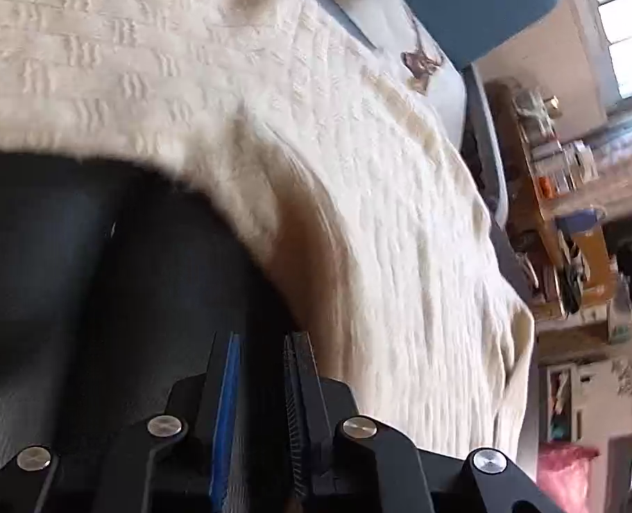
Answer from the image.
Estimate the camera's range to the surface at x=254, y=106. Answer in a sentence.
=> The depth is 19.4 cm.
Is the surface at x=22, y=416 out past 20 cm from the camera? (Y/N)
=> N
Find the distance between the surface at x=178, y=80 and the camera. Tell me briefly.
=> Around 16.2 cm.
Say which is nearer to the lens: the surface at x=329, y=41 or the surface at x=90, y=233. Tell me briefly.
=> The surface at x=90, y=233, it seems.
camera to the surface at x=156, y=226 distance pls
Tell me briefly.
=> Estimated at 15.3 cm.
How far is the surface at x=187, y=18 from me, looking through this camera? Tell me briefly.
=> Estimated at 17.4 cm.
